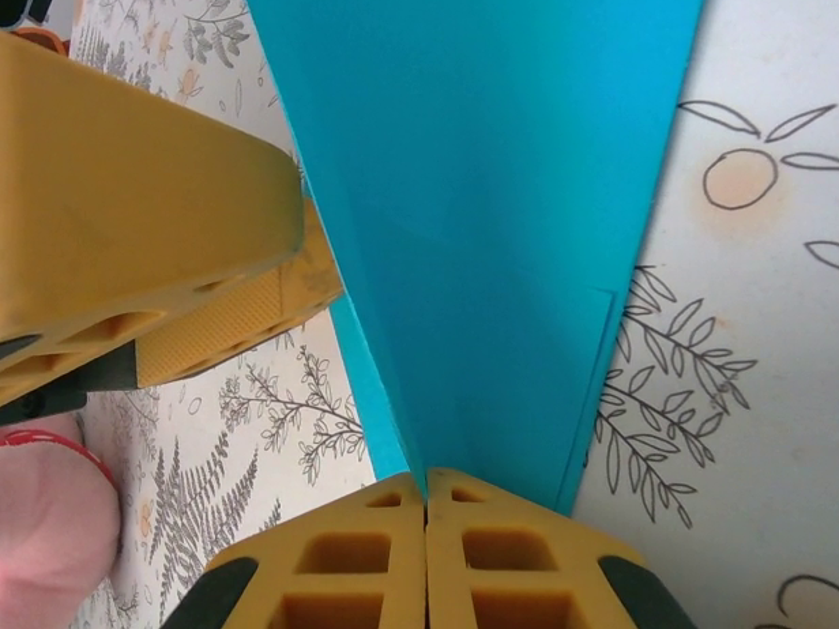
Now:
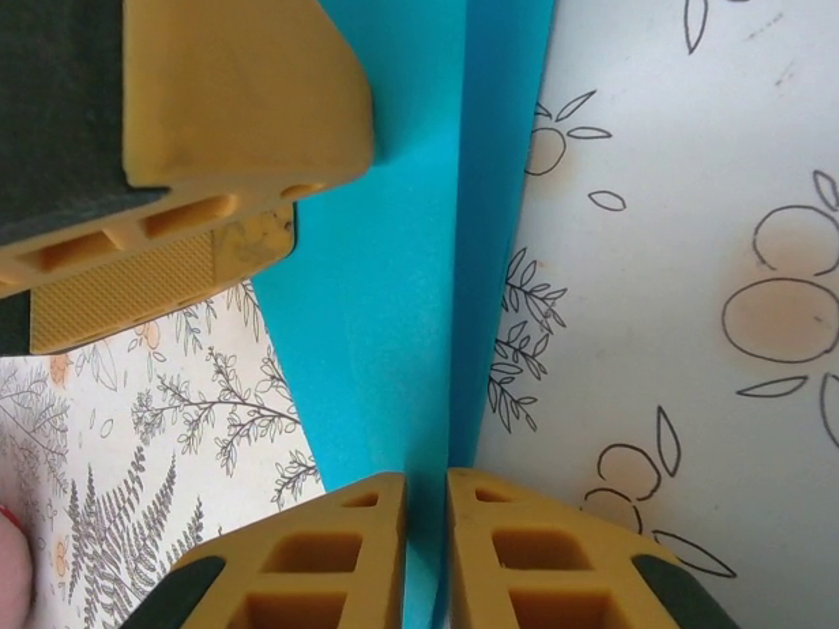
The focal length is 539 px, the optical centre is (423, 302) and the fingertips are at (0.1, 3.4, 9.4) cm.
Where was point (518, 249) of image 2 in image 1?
[690, 299]
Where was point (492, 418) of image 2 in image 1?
[630, 499]
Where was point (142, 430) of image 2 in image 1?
[227, 416]
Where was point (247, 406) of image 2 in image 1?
[336, 416]
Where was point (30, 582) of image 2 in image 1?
[118, 535]
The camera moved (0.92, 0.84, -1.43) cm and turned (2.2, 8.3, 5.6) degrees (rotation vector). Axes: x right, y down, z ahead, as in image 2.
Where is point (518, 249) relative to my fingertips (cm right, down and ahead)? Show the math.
In image 1: (690, 299)
Lens distortion: small
Corrected for the turn = (690, 299) rotated by (-2.2, -8.3, -5.6) degrees = (598, 298)
Disparity in x = 598 - 518 = 80 px
Pixels from centre = 598 - 423 = 175 px
Depth = (focal length * move right - pixels from centre * move ahead) / disparity = (539 * 0.92 - 175 * (-1.43)) / 80 = (495.88 - (-250.25)) / 80 = 746.13 / 80 = 9.3 cm
Right of the camera = (x - centre x) * depth / focal length = (518 - 423) * 9.3 / 539 = 1.6 cm
Down from the camera = (y - centre y) * depth / focal length = (249 - 302) * 9.3 / 539 = -0.9 cm
Offset = (right, down, depth) - fingertips = (1.6, -0.9, 9.3) - (0.1, 3.4, 9.4) = (1.5, -4.3, -0.1) cm
Between the fingers? no
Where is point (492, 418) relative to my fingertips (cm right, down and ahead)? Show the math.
In image 1: (630, 499)
Lens distortion: small
Corrected for the turn = (630, 499) rotated by (-2.2, -8.3, -5.6) degrees = (565, 496)
Disparity in y = 496 - 418 = 78 px
Pixels from centre = 496 - 302 = 194 px
Depth = (focal length * move down - pixels from centre * move ahead) / disparity = (539 * 0.84 - 194 * (-1.43)) / 78 = (452.76 - (-277.42)) / 78 = 730.18 / 78 = 9.4 cm
Right of the camera = (x - centre x) * depth / focal length = (492 - 423) * 9.4 / 539 = 1.2 cm
Down from the camera = (y - centre y) * depth / focal length = (418 - 302) * 9.4 / 539 = 2.0 cm
Offset = (right, down, depth) - fingertips = (1.2, 2.0, 9.4) - (0.1, 3.4, 9.4) = (1.1, -1.4, 0.0) cm
Between the fingers? maybe
